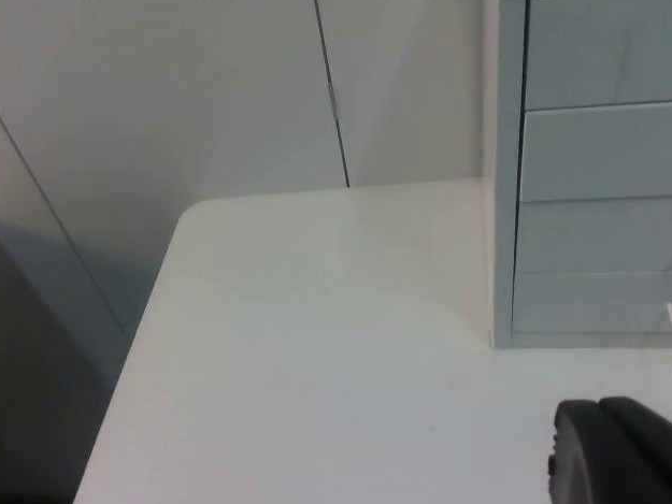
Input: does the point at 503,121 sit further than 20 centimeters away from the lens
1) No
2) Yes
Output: 2) Yes
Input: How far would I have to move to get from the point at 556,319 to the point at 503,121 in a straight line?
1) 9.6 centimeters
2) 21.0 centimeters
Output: 2) 21.0 centimeters
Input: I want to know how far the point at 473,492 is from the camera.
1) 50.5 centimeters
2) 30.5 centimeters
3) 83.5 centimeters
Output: 1) 50.5 centimeters
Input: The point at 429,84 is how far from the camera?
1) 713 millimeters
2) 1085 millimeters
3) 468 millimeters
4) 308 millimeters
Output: 1) 713 millimeters
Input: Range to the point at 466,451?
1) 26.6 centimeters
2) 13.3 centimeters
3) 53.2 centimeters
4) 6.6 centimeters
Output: 3) 53.2 centimeters
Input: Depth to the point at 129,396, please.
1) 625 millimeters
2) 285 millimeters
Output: 1) 625 millimeters
